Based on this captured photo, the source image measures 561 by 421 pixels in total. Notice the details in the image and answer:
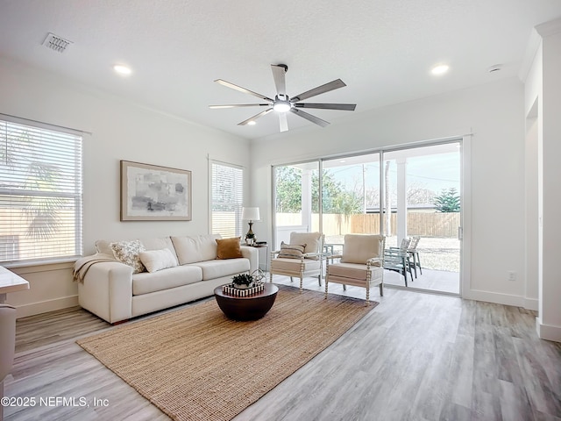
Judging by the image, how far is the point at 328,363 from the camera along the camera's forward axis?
2213 millimetres

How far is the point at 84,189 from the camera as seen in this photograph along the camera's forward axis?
3.72 meters

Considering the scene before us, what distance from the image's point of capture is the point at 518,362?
2.21 meters

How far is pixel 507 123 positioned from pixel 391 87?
1567mm

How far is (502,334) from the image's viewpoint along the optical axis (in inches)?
107

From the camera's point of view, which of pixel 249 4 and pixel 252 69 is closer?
pixel 249 4

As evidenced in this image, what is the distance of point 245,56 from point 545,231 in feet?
11.5

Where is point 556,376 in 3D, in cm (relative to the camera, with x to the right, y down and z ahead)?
(201, 121, 202)

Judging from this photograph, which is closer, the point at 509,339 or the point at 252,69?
the point at 509,339

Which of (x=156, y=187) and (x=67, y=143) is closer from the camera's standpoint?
(x=67, y=143)

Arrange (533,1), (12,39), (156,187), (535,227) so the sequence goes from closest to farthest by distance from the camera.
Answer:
(533,1), (12,39), (535,227), (156,187)

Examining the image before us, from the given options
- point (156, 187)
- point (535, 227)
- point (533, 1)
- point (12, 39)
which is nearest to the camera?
point (533, 1)

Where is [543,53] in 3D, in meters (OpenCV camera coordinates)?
(2.54, -1.51, 2.67)

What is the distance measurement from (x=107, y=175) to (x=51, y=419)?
3.14 metres

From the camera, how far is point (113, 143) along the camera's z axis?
4043mm

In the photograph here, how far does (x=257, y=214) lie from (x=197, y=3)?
376 cm

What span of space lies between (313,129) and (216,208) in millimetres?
2494

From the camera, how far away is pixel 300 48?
9.54 ft

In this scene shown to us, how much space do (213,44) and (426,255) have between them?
429 cm

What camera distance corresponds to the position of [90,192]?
378cm

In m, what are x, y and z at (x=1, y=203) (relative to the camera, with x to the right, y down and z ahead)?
(-3.13, -0.07, 3.11)

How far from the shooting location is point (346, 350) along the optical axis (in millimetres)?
2436

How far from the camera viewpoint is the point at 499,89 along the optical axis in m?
3.69
